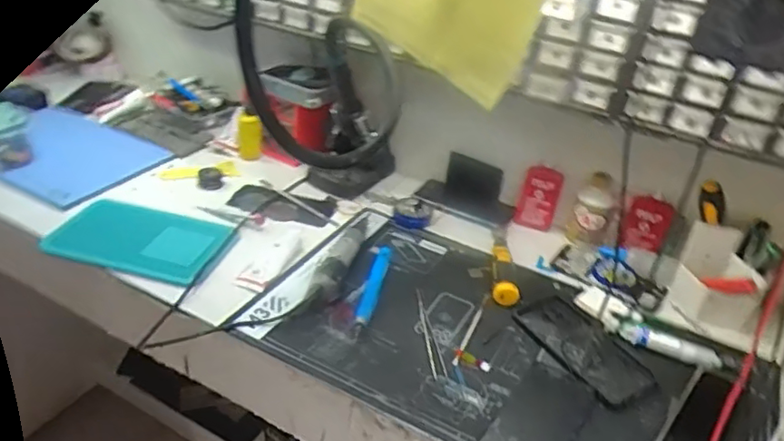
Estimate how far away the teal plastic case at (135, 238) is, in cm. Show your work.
Edges: (39, 245), (232, 228)
Real span ≈ 24.8 cm
Span in the image = √((232 − 39)² + (245 − 228)²) = 194 px
Focal length ≈ 620 px
Distance = focal length × real span ÷ span in the image = 620 × 24.8 ÷ 194 = 79.3 cm
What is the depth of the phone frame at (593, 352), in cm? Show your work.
Edges: (532, 302), (641, 397)
Real span ≈ 17.5 cm
Span in the image = √((641 − 532)² + (397 − 302)²) = 145 px
Distance = focal length × real span ÷ span in the image = 620 × 17.5 ÷ 145 = 74.8 cm
